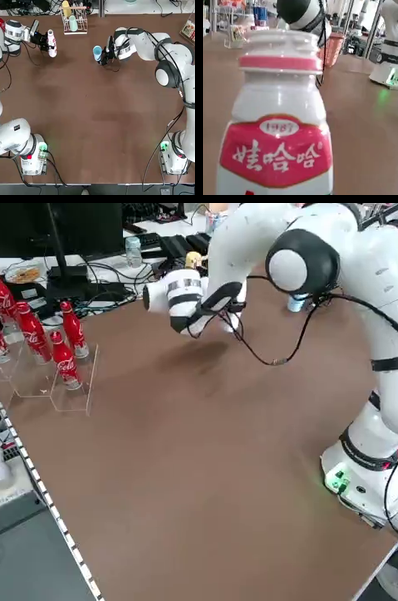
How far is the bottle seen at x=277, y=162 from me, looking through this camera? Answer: roughly 8.3cm
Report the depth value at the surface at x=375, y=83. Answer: roughly 110.1cm
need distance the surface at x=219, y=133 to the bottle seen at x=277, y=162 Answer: roughly 40.6cm
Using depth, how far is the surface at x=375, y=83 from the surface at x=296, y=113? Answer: roughly 108.2cm
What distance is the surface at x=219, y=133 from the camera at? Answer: roughly 45.2cm
